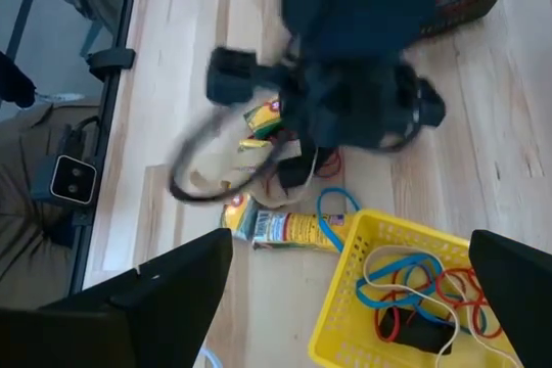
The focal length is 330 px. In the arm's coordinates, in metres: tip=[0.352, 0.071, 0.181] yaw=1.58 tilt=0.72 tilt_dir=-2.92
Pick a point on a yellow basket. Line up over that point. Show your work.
Yellow basket: at (347, 346)
Where the gripper would land: (373, 278)
Gap right in the picture ≈ -0.022 m
Gap up in the picture ≈ -0.052 m
Picture right, in the arm's axes = (cos(yaw), sin(yaw)) = (cos(1.58), sin(1.58)) = (-0.009, 1.000)
Picture up, in the arm's axes = (-sin(yaw), cos(yaw)) = (-1.000, -0.009)
Move = gap right × picture right + gap up × picture up = -0.022 × (-0.009, 1.000) + (-0.052) × (-1.000, -0.009) = (0.052, -0.022) m
Goal = tip + move = (0.352, 0.071) + (0.052, -0.022) = (0.404, 0.049) m
Distance to move = √(0.052² + (-0.022)²) = 0.056 m
Lined up already (within 0.02 m)? 0.056 ≥ 0.02, so no
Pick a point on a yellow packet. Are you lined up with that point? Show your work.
Yellow packet: at (285, 230)
Where the gripper would land: (373, 278)
Gap right in the picture ≈ -0.074 m
Gap up in the picture ≈ 0.040 m
Picture right, in the arm's axes = (cos(yaw), sin(yaw)) = (cos(1.58), sin(1.58)) = (-0.009, 1.000)
Picture up, in the arm's axes = (-sin(yaw), cos(yaw)) = (-1.000, -0.009)
Move = gap right × picture right + gap up × picture up = -0.074 × (-0.009, 1.000) + 0.040 × (-1.000, -0.009) = (-0.039, -0.074) m
Goal = tip + move = (0.352, 0.071) + (-0.039, -0.074) = (0.313, -0.003) m
Distance to move = √((-0.039)² + (-0.074)²) = 0.084 m
Lined up (within 0.02 m)? 0.084 ≥ 0.02, so no
